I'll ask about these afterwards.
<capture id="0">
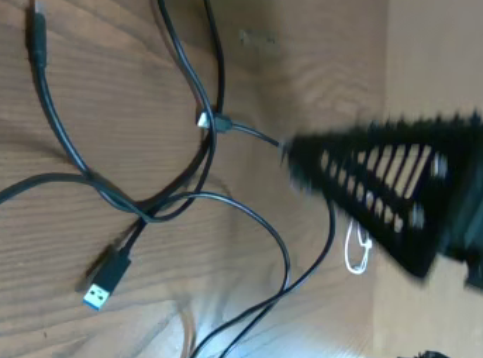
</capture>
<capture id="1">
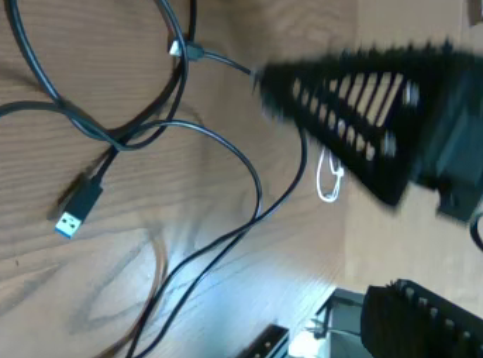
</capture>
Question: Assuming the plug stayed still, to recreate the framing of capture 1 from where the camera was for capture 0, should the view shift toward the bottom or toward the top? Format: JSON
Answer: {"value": "toward the bottom"}

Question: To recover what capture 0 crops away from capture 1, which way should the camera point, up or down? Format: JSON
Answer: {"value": "down"}

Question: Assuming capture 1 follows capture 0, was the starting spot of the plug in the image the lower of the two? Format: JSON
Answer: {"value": "yes"}

